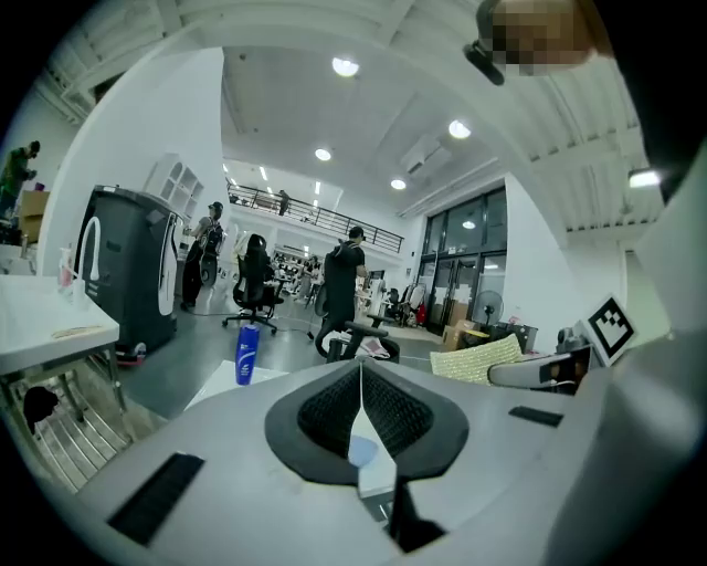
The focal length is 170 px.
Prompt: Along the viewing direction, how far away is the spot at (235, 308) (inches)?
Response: The camera is 85.0 inches from the spot at (235, 308).

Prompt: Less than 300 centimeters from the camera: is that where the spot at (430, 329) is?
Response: No

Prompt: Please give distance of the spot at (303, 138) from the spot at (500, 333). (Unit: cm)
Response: My estimate is 687.0 centimeters.

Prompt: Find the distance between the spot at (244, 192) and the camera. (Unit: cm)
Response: 489.6 centimeters from the camera.

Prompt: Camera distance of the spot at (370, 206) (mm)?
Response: Estimated at 6398 millimeters.

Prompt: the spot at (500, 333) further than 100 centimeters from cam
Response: Yes

